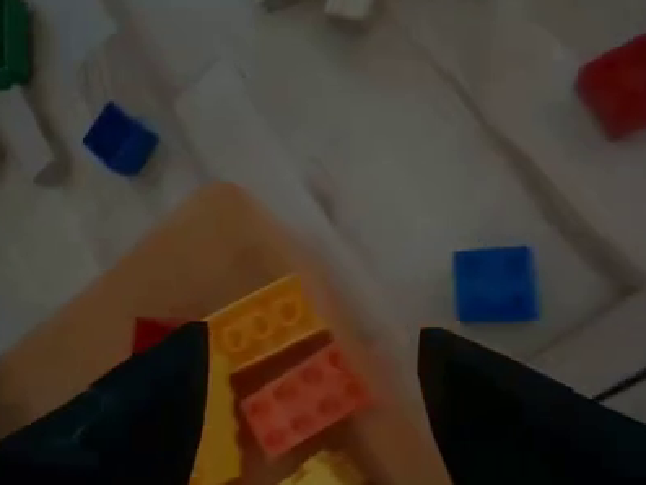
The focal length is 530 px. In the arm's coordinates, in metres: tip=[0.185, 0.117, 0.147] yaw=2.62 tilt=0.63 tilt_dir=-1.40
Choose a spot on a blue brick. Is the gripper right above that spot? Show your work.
Blue brick: at (493, 282)
Where the gripper would land: (435, 323)
Offset right in the picture ≈ 0.028 m
Offset up in the picture ≈ 0.018 m
Picture right, in the arm's axes = (cos(yaw), sin(yaw)) = (cos(2.62), sin(2.62)) = (-0.867, 0.498)
Picture up, in the arm's axes = (-sin(yaw), cos(yaw)) = (-0.498, -0.867)
Move = offset right × picture right + offset up × picture up = 0.028 × (-0.867, 0.498) + 0.018 × (-0.498, -0.867) = (-0.033, -0.002) m
Target = tip + move = (0.185, 0.117) + (-0.033, -0.002) = (0.152, 0.115) m
Distance to move = √((-0.033)² + (-0.002)²) = 0.033 m
Lined up (within 0.02 m)? 0.033 ≥ 0.02, so no
